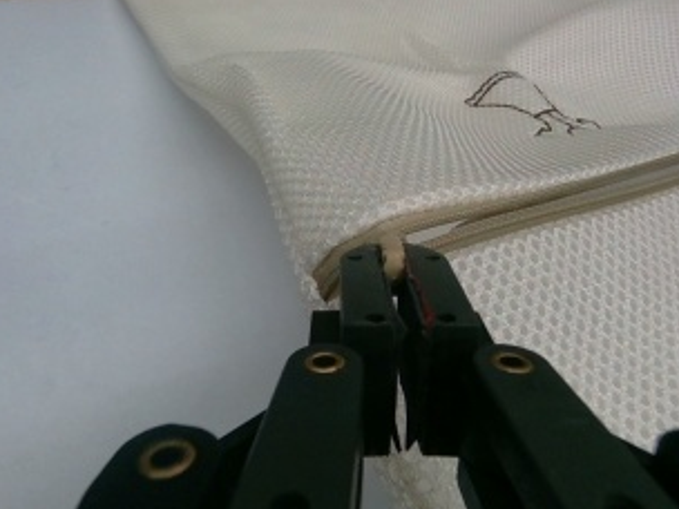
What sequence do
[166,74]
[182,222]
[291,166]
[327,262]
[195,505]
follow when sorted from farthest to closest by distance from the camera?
[166,74] > [182,222] > [291,166] > [327,262] > [195,505]

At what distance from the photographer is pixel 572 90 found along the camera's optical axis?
0.321m

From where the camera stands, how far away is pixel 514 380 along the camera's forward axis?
0.223ft

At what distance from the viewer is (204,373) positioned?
0.188 meters

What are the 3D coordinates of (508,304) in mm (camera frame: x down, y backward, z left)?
(17, -164, -57)

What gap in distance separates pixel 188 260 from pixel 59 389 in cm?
7.2

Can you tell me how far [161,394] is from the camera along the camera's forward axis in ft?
0.595

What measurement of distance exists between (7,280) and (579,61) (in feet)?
1.180

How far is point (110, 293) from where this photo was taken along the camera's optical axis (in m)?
0.204

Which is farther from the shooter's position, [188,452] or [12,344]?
[12,344]

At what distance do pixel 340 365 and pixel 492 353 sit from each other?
0.023 meters

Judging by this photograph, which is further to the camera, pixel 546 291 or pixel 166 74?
pixel 166 74

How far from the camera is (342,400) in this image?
0.064m

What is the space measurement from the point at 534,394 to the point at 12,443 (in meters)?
0.176

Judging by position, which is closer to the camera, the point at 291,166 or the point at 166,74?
the point at 291,166

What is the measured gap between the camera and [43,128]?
0.849ft

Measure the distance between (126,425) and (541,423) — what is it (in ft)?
0.516

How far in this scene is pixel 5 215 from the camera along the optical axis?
0.727 ft

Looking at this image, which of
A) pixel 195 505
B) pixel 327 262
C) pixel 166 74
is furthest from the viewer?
pixel 166 74

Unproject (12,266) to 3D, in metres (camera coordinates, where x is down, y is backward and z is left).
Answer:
(0.005, -0.206, 0.139)

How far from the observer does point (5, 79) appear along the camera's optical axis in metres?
0.280

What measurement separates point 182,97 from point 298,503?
28.0cm

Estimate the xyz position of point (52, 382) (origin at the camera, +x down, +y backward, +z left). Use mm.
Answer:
(48, -179, 106)
